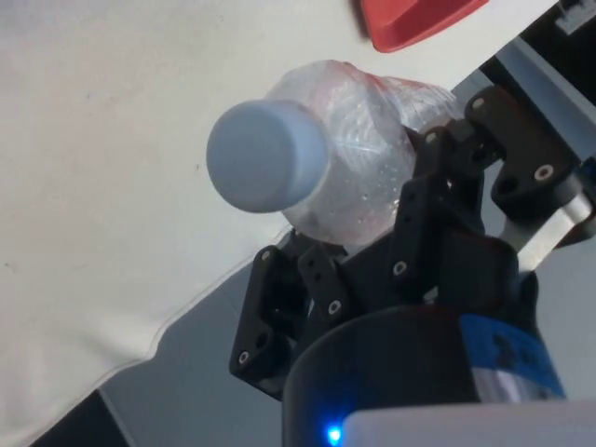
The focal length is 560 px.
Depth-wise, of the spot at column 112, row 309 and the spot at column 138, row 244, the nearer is the spot at column 138, row 244.
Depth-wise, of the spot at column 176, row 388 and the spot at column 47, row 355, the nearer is the spot at column 47, row 355.
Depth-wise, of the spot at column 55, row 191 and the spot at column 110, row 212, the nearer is the spot at column 55, row 191.
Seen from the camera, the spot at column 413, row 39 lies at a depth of 493 mm.
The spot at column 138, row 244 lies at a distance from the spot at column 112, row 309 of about 117 mm.
